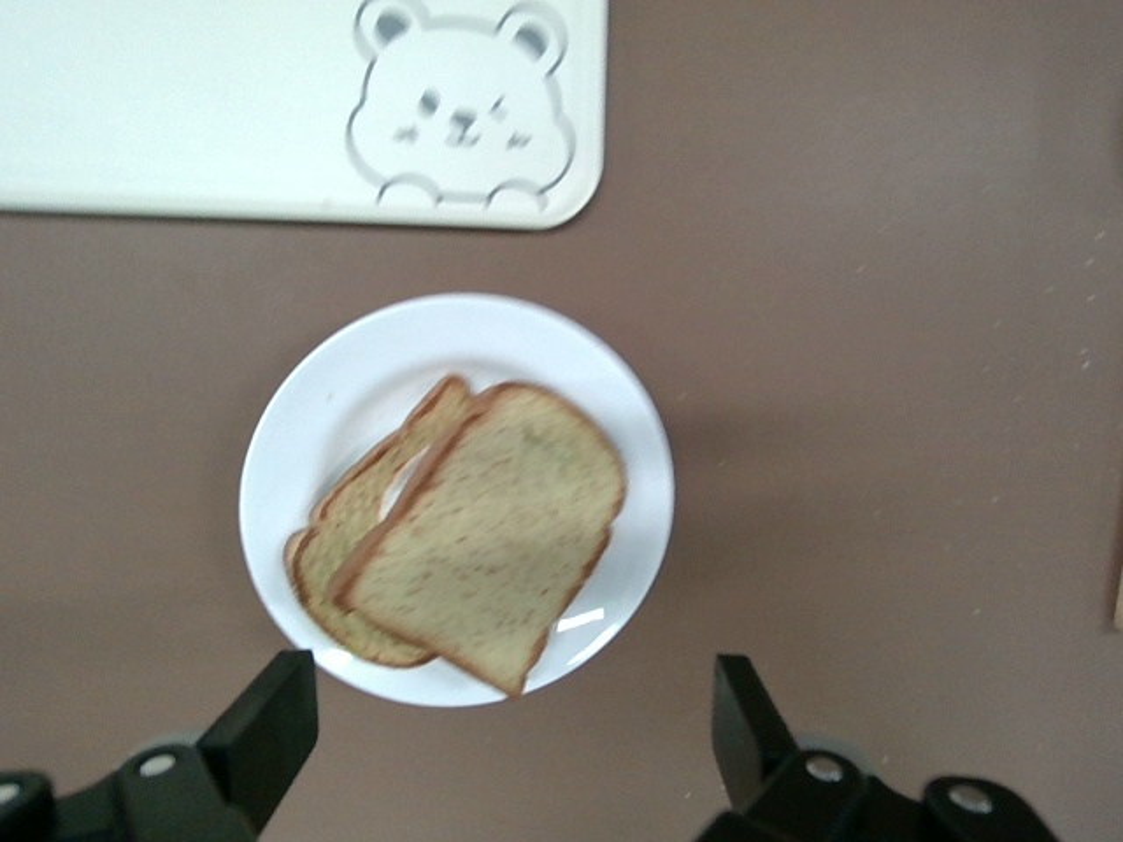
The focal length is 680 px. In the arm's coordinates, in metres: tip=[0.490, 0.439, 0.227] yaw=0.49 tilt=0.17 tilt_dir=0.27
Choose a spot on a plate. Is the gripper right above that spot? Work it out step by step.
Plate: at (353, 390)
Spot straight below the gripper: (483, 495)
Offset right in the image ≈ -0.063 m
Offset up in the image ≈ 0.050 m
Image right, in the arm's axes = (cos(yaw), sin(yaw)) = (cos(0.49), sin(0.49)) = (0.882, 0.471)
Image up, in the arm's axes = (-sin(yaw), cos(yaw)) = (-0.471, 0.882)
Move = offset right × image right + offset up × image up = -0.063 × (0.882, 0.471) + 0.050 × (-0.471, 0.882) = (-0.079, 0.014) m
Target = tip + move = (0.490, 0.439) + (-0.079, 0.014) = (0.411, 0.453) m
Distance to move = √((-0.079)² + 0.014²) = 0.080 m
Lined up (within 0.02 m)? 0.080 ≥ 0.02, so no
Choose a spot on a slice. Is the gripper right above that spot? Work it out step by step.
Slice: at (497, 530)
Spot straight below the gripper: (483, 495)
Offset right in the image ≈ 0.006 m
Offset up in the image ≈ -0.019 m
Image right, in the arm's axes = (cos(yaw), sin(yaw)) = (cos(0.49), sin(0.49)) = (0.882, 0.471)
Image up, in the arm's axes = (-sin(yaw), cos(yaw)) = (-0.471, 0.882)
Move = offset right × image right + offset up × image up = 0.006 × (0.882, 0.471) + (-0.019) × (-0.471, 0.882) = (0.014, -0.014) m
Target = tip + move = (0.490, 0.439) + (0.014, -0.014) = (0.504, 0.425) m
Distance to move = √(0.014² + (-0.014)²) = 0.01980 m
Lined up (within 0.02 m)? 0.01980 < 0.02, so yes
